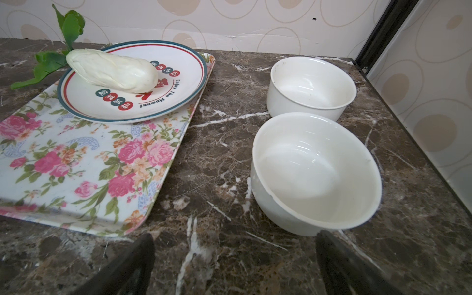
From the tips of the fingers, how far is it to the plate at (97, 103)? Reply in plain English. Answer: I'd put it at 26.6 centimetres.
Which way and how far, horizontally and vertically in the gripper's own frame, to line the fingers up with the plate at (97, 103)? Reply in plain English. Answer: It's 19.9 centimetres left and 3.3 centimetres up.
